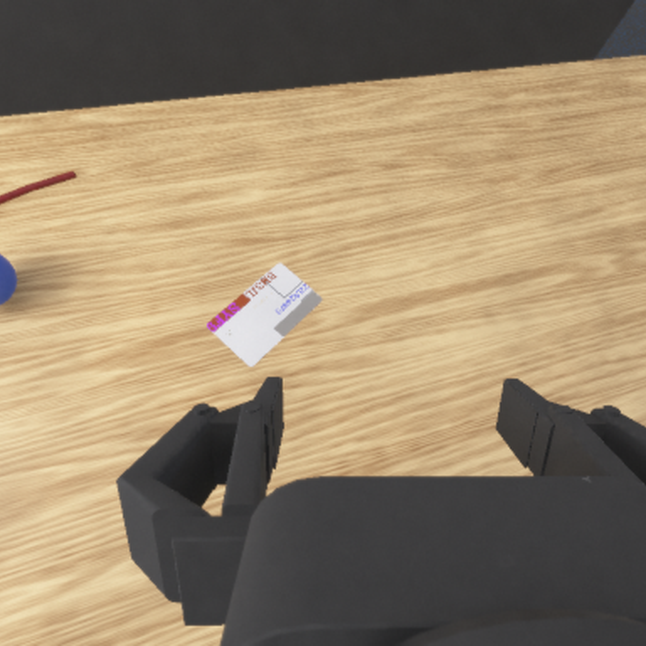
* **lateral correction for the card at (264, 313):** left
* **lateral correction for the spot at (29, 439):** left
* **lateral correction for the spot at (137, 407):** left
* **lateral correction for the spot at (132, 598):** left
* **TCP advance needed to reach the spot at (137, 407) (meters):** 0.121
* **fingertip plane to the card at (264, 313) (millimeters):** 177
